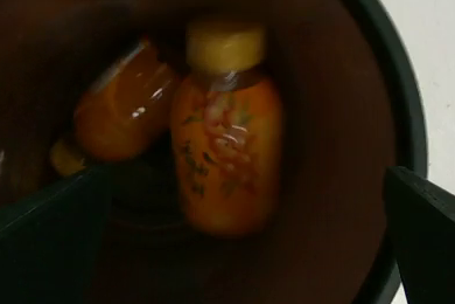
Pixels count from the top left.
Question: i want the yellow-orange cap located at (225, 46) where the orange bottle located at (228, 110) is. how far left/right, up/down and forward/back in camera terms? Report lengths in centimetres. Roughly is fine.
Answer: Right: 0cm, then down: 3cm, then forward: 0cm.

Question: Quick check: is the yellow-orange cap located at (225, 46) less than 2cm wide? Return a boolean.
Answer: False

